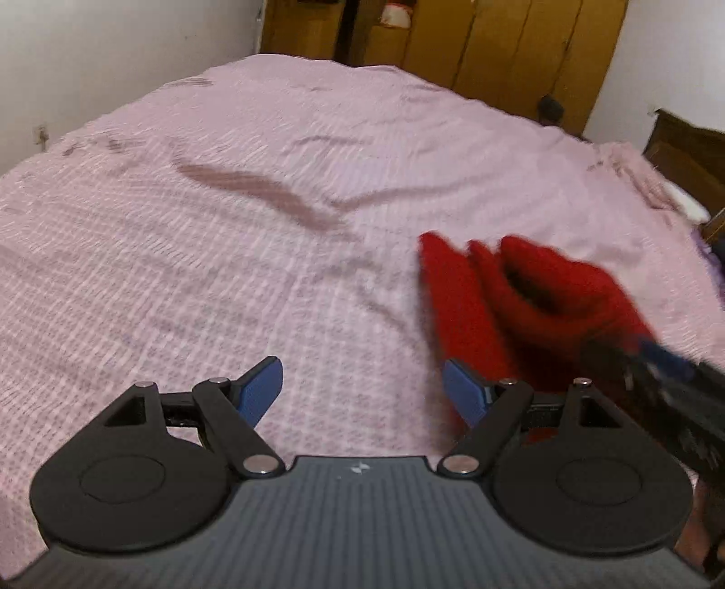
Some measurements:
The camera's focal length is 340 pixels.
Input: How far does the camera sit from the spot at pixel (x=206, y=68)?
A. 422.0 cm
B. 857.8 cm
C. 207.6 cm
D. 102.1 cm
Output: C
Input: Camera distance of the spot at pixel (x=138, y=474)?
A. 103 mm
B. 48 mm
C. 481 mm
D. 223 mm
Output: B
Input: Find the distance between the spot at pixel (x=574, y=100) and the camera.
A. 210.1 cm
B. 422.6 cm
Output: A
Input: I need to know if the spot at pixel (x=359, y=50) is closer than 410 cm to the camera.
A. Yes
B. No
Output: A
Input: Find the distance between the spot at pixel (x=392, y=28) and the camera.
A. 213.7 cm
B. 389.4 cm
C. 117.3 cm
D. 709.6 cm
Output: A
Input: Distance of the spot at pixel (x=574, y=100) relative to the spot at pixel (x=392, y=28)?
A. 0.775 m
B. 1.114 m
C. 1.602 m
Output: C
